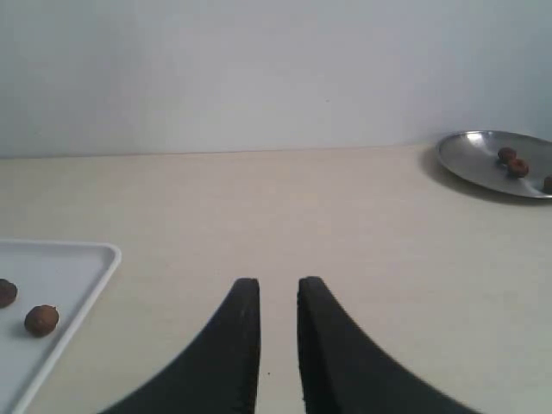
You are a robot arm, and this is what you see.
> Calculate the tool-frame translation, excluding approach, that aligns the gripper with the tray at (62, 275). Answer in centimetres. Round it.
21 cm left; 16 cm down
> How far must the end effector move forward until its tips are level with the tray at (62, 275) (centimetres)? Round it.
about 27 cm
